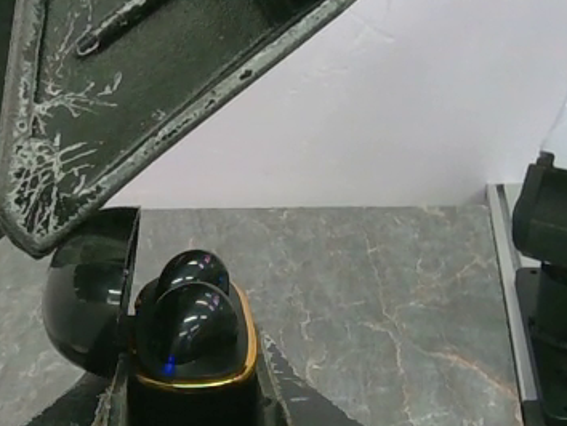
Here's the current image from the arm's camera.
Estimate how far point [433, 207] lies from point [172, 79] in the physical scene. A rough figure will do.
0.67 m
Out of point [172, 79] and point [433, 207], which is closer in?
point [172, 79]
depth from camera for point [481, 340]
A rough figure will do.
0.53 m
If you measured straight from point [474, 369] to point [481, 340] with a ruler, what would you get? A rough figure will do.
0.04 m
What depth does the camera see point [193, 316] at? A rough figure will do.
0.12 m
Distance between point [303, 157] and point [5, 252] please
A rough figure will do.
0.40 m
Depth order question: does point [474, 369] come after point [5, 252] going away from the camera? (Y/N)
N
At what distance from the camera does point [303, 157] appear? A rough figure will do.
0.81 m
